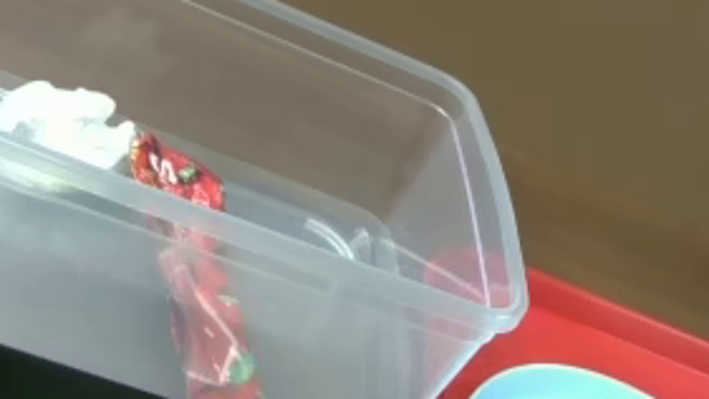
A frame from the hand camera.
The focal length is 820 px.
estimated 3D distance, the surface at column 397, row 142 to the surface at column 213, row 59: 10.2 centimeters
distance the surface at column 556, row 380 to the surface at column 548, row 3: 30.1 centimeters
nearer the camera, the surface at column 556, row 380 or the surface at column 392, row 332: The surface at column 392, row 332
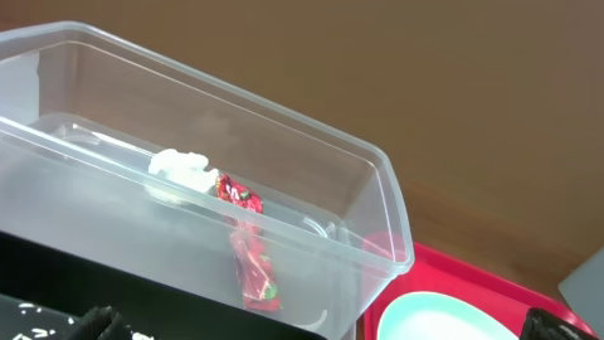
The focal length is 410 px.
estimated 3D distance, the surface at column 330, row 212 to the surface at column 456, row 181: 28.8 centimeters
distance the surface at column 425, row 333 to the surface at column 364, row 234: 10.3 centimeters
nearer the camera, the surface at column 330, row 212 or the surface at column 243, row 72: The surface at column 330, row 212
